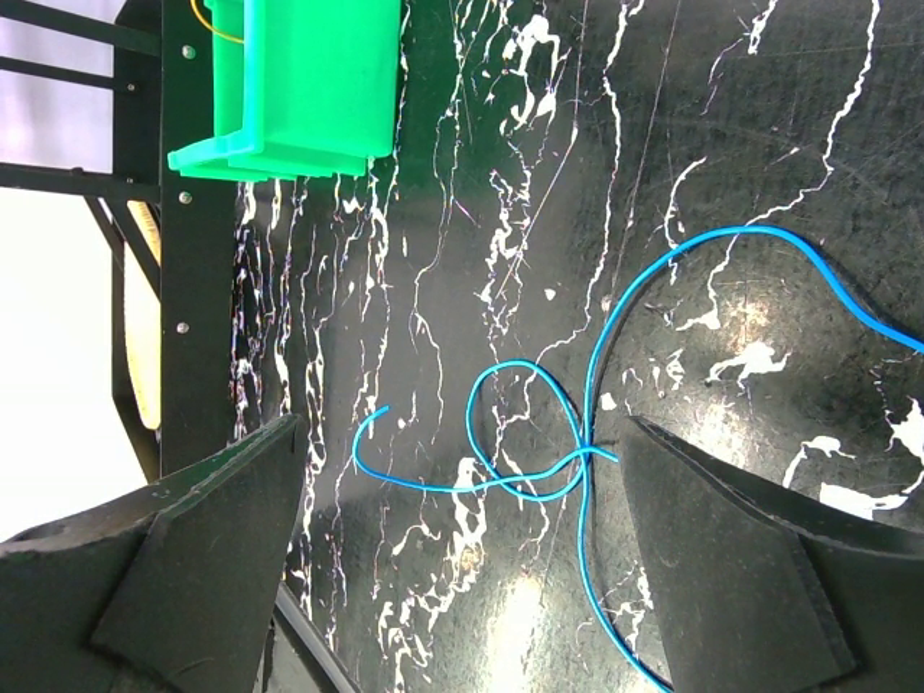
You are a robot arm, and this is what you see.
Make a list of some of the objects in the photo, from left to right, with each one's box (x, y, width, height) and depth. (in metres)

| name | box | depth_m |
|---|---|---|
| black metal rack | [0, 0, 235, 481] | 0.597 |
| green plastic bin | [167, 0, 233, 182] | 0.255 |

